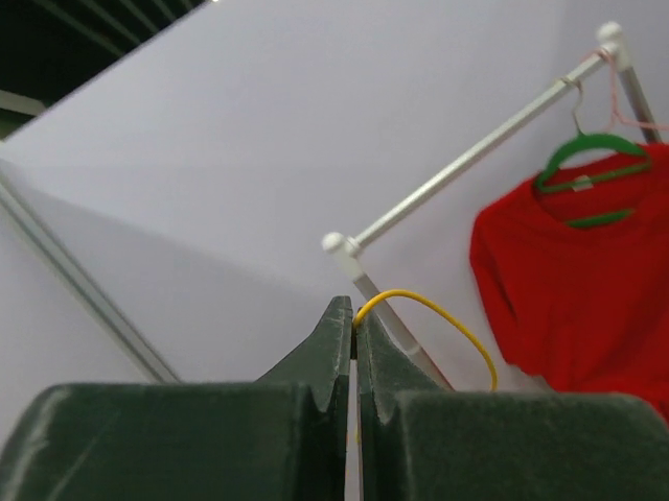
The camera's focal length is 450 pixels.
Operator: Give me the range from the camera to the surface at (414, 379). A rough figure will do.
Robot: 8 centimeters
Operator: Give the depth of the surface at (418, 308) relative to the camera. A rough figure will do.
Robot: 80 centimeters
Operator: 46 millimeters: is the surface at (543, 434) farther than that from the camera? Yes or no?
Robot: no
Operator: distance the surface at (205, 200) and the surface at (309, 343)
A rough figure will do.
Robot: 67 centimeters
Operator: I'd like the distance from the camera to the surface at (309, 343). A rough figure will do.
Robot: 10 centimeters
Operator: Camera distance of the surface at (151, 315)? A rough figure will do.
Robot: 76 centimeters
